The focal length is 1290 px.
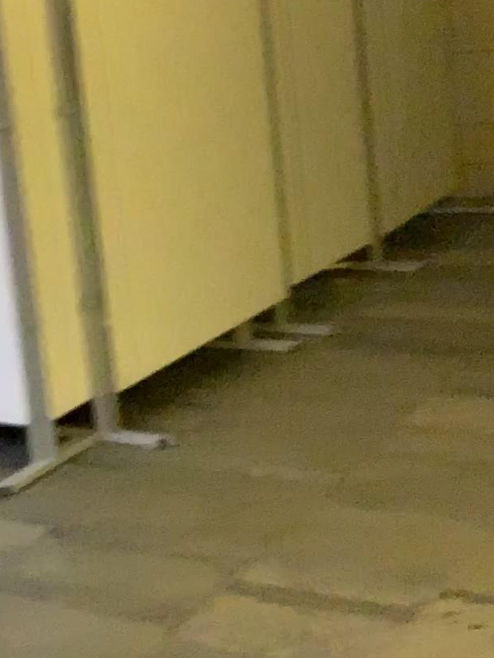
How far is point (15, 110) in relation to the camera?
3.73 metres

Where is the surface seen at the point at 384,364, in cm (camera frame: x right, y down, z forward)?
(47, 12, 454)

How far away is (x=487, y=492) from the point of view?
3.43m

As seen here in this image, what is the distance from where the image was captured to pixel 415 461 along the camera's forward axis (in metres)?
3.67

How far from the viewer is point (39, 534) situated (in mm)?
3394

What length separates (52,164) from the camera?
12.7ft

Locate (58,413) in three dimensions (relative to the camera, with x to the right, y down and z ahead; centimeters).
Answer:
(-58, 26, 398)

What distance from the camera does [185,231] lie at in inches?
177

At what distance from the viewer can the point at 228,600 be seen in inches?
117

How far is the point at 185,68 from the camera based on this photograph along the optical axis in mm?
4437

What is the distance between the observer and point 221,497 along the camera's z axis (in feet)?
11.6

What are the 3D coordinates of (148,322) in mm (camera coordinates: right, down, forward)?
(-327, -21, 4327)
